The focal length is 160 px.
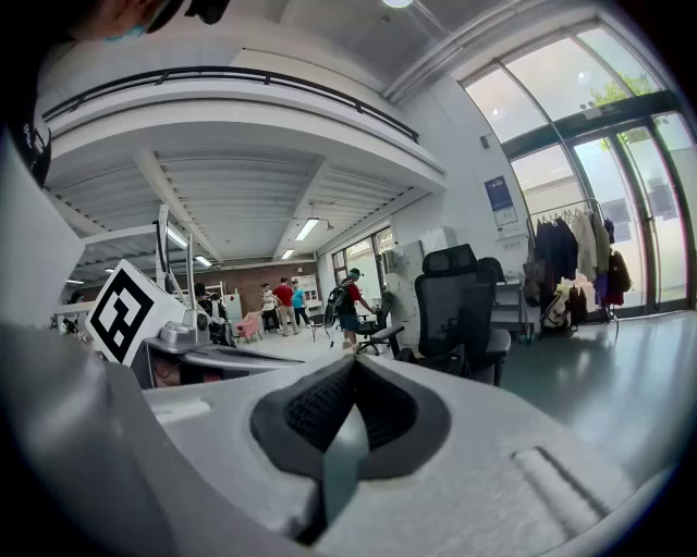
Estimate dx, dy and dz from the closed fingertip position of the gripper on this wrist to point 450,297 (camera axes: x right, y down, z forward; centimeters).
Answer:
(62.1, 9.3, 84.6)

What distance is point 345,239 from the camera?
4903 mm

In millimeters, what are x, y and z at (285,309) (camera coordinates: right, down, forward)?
(-1988, 1041, 4642)

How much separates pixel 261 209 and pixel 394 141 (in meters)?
2.51

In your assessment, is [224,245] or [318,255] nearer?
[224,245]

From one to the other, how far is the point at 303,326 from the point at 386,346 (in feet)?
10.34

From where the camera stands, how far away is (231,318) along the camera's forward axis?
15.497 ft

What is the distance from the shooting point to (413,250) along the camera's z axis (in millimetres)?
2676

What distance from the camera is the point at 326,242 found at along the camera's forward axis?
17.576ft

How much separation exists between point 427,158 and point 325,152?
5.179 ft

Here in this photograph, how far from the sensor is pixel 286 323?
4730mm

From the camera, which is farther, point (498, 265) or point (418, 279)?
point (498, 265)

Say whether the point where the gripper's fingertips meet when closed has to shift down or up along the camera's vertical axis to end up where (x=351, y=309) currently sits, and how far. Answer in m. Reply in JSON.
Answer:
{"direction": "down", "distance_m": 0.550}

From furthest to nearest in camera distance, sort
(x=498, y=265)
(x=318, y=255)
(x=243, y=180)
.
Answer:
(x=318, y=255) > (x=243, y=180) > (x=498, y=265)

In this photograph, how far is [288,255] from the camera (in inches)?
197.93

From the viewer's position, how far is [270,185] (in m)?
2.16

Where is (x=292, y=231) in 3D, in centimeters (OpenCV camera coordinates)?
(-145.8, -104.3, 377.7)

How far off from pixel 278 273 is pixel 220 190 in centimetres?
369.3

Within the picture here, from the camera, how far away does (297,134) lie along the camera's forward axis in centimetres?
114.0

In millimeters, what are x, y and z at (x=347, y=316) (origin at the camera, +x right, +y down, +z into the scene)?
(-87, 717, 2791)

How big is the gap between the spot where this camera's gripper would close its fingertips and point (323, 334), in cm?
457.2

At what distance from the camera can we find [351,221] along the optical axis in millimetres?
4262

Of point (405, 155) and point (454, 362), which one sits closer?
point (454, 362)

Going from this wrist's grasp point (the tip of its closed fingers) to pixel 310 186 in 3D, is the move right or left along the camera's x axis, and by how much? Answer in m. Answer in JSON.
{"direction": "left", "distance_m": 0.572}

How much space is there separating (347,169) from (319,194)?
0.78 meters

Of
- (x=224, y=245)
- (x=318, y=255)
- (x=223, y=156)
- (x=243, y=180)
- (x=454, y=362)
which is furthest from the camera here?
(x=318, y=255)

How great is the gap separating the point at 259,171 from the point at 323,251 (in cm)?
360.9
